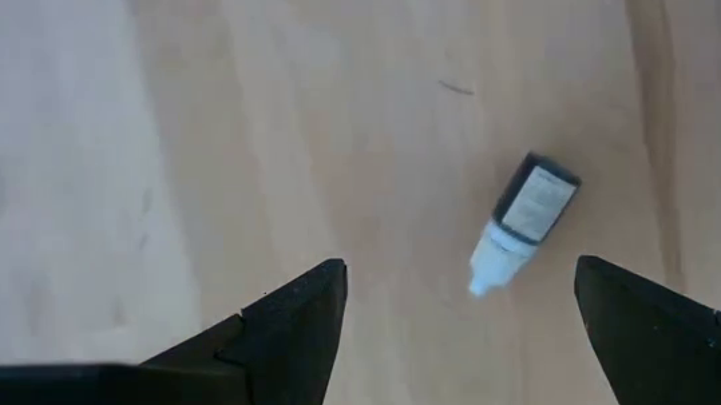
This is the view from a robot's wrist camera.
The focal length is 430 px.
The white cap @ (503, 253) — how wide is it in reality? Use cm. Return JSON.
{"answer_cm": 1.4}
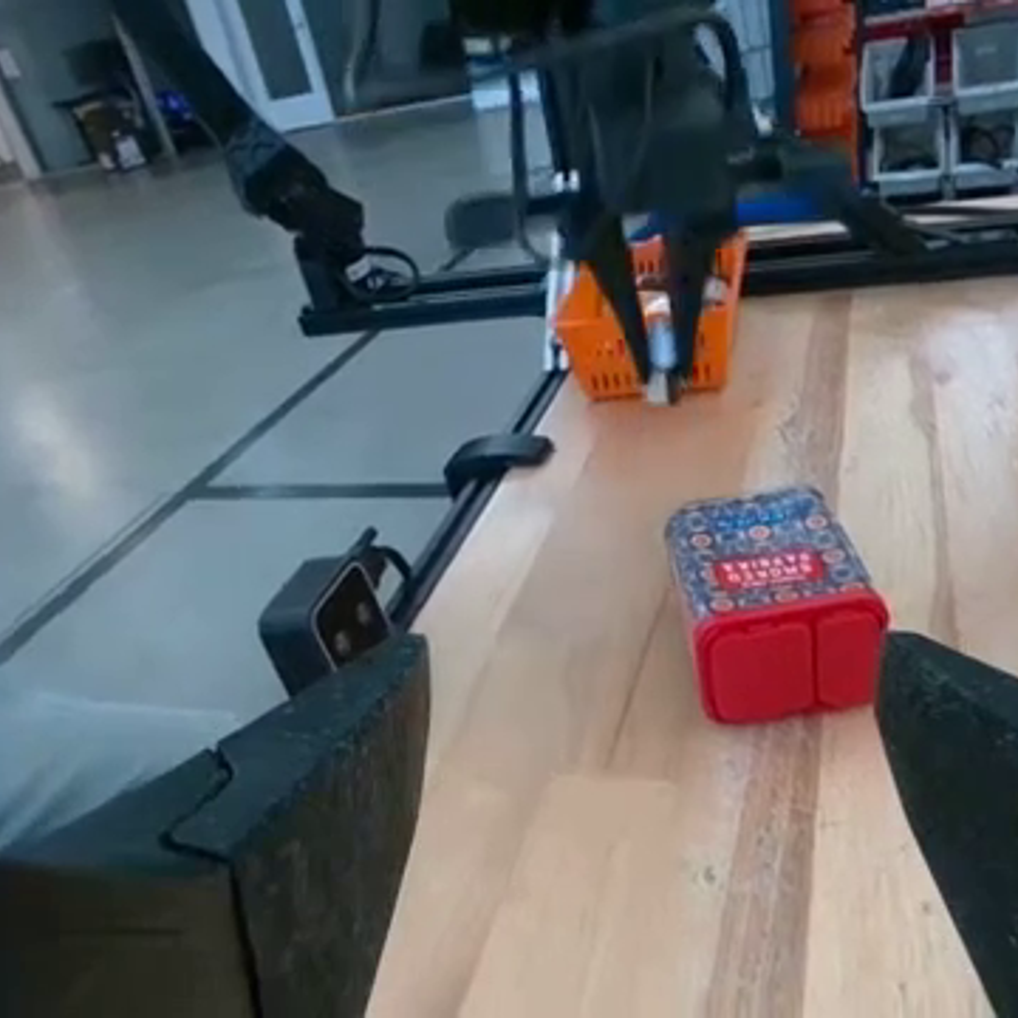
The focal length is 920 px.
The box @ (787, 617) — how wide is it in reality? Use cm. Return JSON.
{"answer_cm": 6.5}
